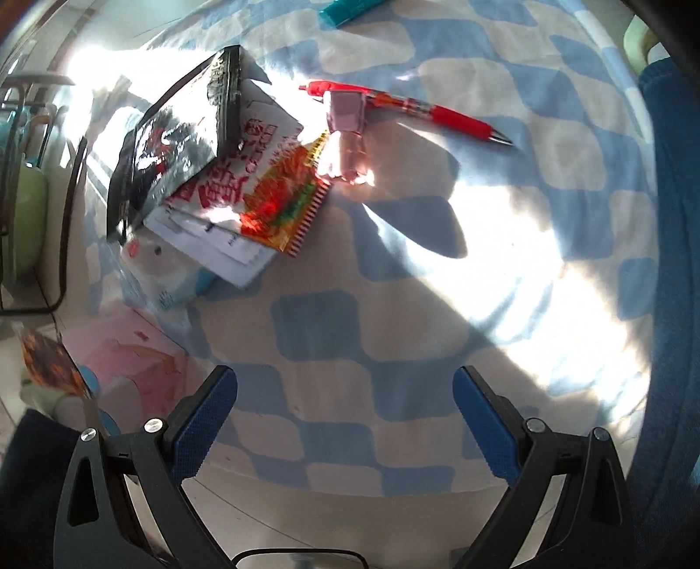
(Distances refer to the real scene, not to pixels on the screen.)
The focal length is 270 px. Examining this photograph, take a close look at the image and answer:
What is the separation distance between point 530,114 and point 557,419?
0.714ft

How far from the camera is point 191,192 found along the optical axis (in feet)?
0.52

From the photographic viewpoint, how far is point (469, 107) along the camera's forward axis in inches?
4.88

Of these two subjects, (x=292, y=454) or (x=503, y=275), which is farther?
(x=292, y=454)

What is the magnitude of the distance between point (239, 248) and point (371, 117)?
11.6 centimetres

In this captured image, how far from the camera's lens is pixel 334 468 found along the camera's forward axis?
0.19m

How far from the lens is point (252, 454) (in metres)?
0.21

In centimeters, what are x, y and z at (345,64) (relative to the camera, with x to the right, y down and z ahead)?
(0.0, -15.7, 13.5)

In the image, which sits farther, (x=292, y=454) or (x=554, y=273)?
(x=292, y=454)

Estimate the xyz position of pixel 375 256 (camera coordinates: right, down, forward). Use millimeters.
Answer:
(18, -22, 156)

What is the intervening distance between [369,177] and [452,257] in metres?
0.07

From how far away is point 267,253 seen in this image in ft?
0.51

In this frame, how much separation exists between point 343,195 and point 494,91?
0.13 meters

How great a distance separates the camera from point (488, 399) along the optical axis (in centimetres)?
8.1

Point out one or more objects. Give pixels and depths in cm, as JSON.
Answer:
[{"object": "red plastic pen", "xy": [433, 112], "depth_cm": 12.7}, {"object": "red-and-white crinkly packet", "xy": [258, 184], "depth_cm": 15.0}]

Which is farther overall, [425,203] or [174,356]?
[174,356]

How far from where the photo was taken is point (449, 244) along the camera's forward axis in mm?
144

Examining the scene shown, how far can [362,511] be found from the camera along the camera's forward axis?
0.20 m
